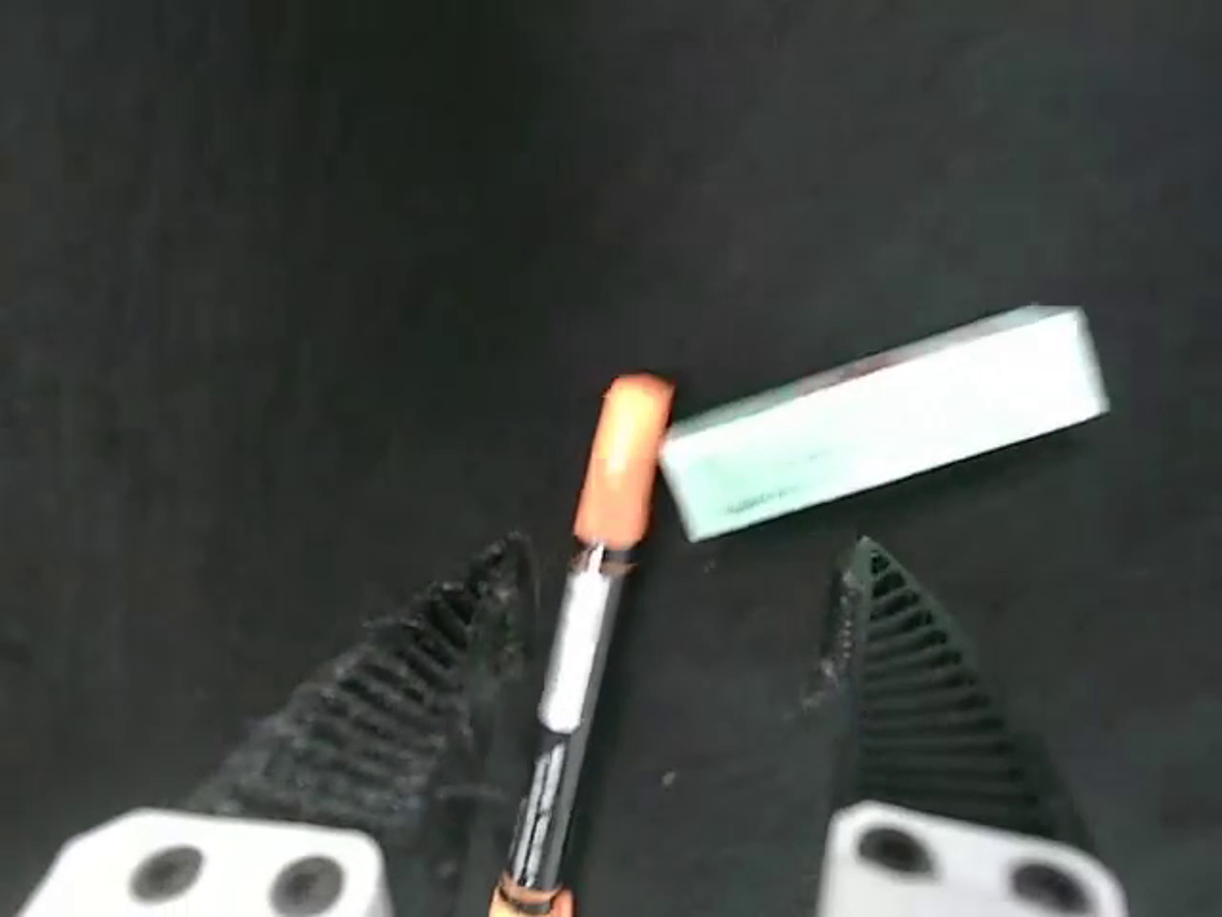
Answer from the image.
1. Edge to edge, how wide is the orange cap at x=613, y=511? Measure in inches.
0.4 in
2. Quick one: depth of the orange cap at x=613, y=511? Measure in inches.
5.4 in
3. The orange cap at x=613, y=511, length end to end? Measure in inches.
1.1 in
